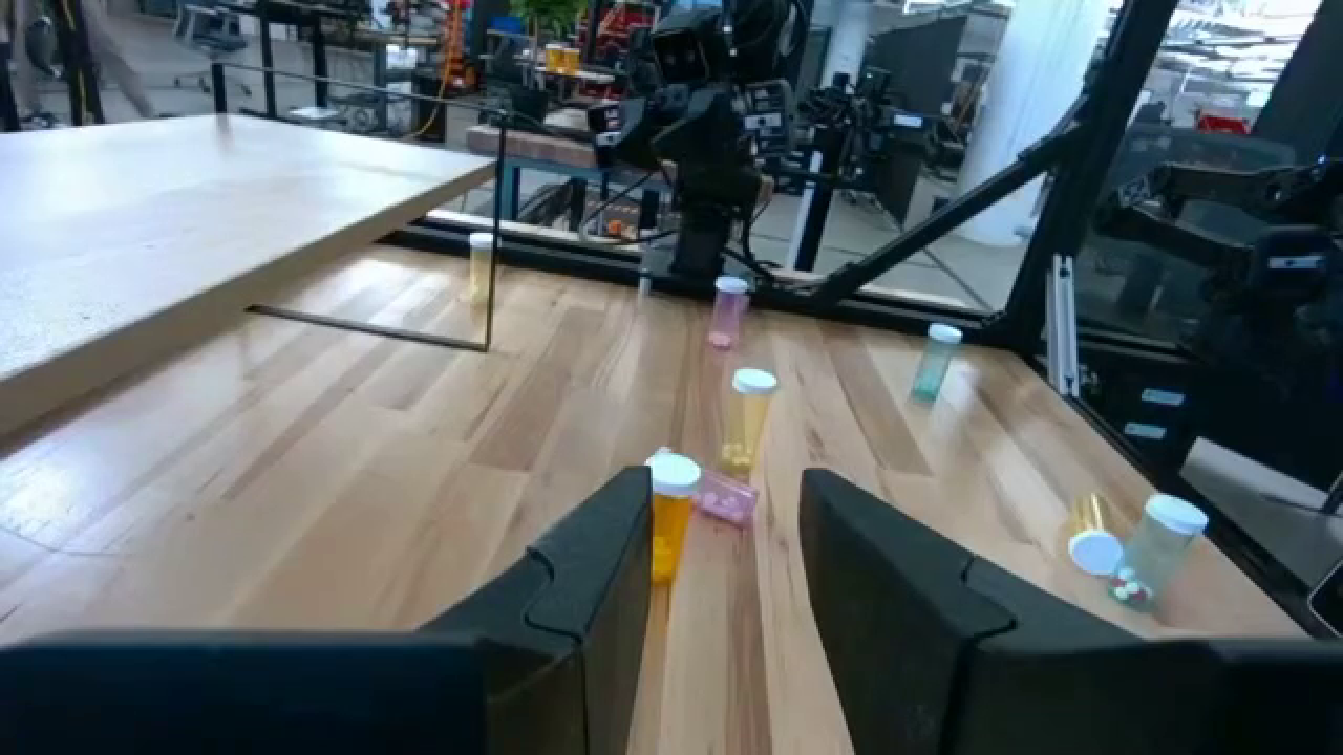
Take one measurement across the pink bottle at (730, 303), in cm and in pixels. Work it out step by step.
Actual size ~ 6.5 cm
Edge pixels: (724, 346), (734, 277)
Size in the image = sqrt((734 - 724)**2 + (346 - 277)**2) = 70 px
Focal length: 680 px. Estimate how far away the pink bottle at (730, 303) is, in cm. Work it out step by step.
Distance = focal length * actual size / size in the image = 680 * 6.5 / 70 = 63.1 cm
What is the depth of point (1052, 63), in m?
3.590
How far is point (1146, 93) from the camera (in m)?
0.719
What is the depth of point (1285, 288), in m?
0.628
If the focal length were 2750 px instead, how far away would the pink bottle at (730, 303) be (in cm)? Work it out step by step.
Distance = focal length * actual size / size in the image = 2750 * 6.5 / 70 = 255.4 cm
